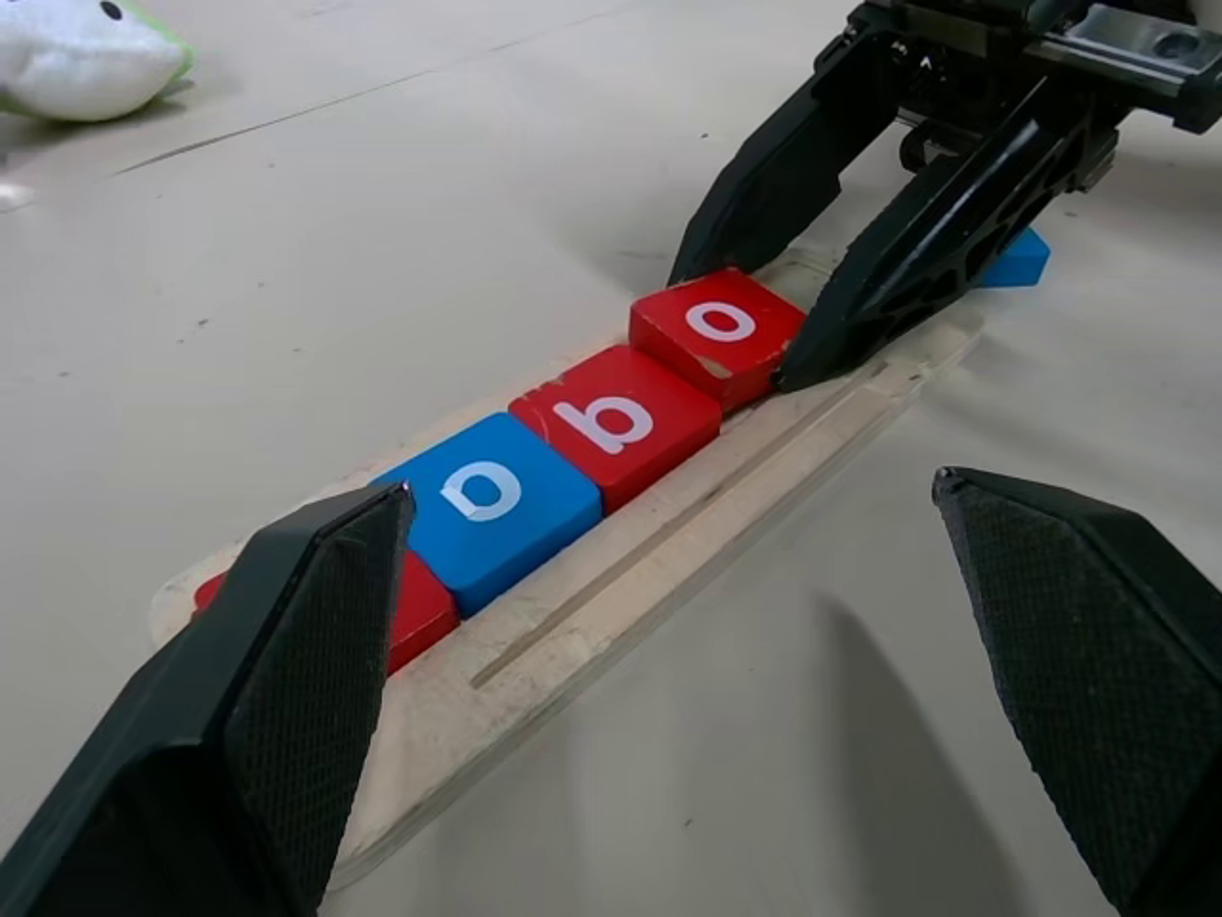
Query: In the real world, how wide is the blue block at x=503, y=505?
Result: 3.1 centimeters
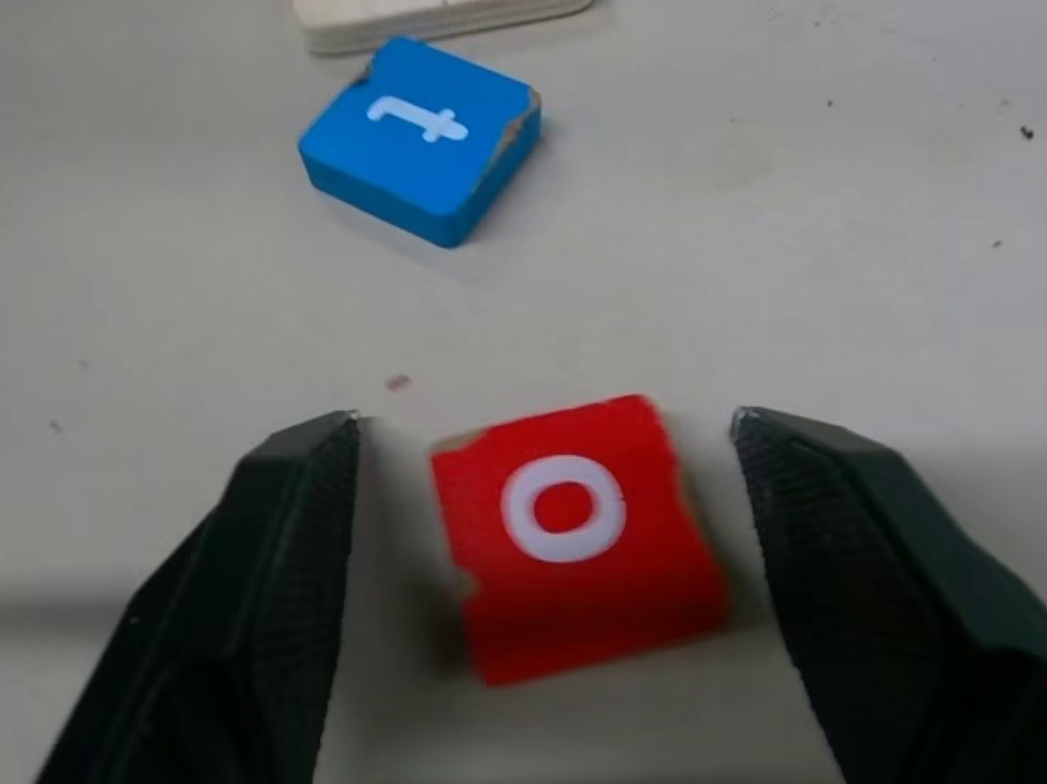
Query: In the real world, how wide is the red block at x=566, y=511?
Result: 3.0 centimeters
